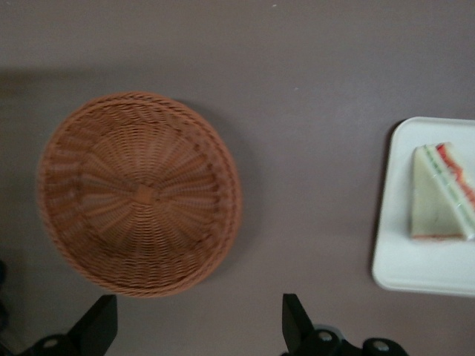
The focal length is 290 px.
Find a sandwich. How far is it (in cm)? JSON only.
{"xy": [441, 193], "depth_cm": 40.2}
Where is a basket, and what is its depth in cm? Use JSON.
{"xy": [139, 193], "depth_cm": 45.1}
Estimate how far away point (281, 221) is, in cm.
45.4
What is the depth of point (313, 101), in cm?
43.4
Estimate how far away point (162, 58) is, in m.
0.438
